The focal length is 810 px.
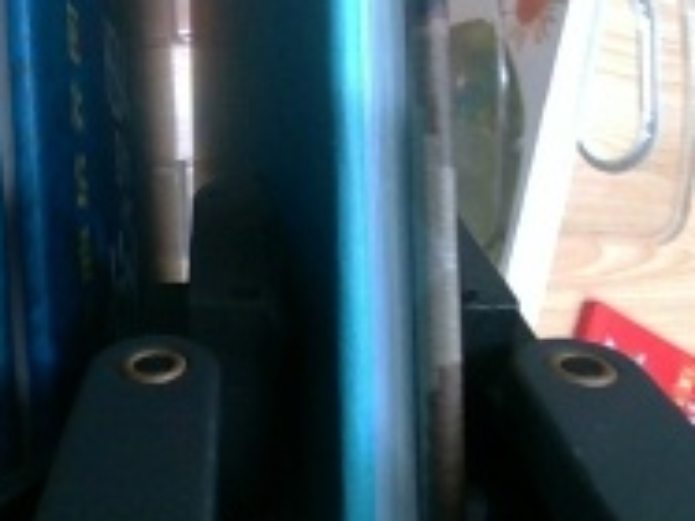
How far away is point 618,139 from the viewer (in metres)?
0.380

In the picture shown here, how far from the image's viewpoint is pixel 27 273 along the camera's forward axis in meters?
0.077

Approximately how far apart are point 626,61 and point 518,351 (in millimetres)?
322

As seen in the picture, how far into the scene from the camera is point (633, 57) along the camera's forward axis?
36.8 cm

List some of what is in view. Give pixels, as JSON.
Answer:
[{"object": "blue book", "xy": [321, 65]}]

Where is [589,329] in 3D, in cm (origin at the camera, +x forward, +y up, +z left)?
(51.6, -4.1, -14.3)

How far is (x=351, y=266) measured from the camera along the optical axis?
0.067 metres

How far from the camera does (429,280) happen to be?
6.7 centimetres

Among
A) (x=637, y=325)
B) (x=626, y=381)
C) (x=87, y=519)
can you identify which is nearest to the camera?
(x=87, y=519)

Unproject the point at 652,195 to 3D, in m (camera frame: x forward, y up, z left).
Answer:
(0.352, 0.027, -0.123)

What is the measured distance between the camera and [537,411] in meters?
0.073

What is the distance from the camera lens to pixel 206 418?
68 millimetres

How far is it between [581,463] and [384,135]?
0.030 meters

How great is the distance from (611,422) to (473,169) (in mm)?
265

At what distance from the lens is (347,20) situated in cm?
6.7

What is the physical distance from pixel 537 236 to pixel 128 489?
0.269 m

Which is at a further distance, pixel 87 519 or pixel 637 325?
pixel 637 325
